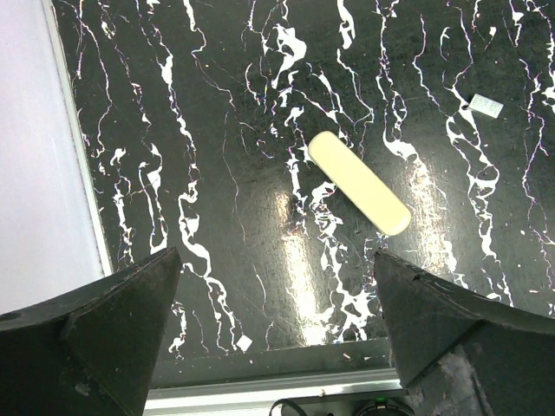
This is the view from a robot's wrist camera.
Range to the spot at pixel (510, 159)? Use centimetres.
The spot at pixel (510, 159) sits about 29.3 cm away.
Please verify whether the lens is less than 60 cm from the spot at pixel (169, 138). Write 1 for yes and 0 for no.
1
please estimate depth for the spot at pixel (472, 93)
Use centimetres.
The depth is 29.3 cm.
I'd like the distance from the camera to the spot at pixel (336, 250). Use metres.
0.326 m or so.
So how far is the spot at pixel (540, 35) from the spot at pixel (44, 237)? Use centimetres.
roughly 49.9 cm
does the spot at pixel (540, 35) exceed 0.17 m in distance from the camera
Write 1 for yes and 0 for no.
1
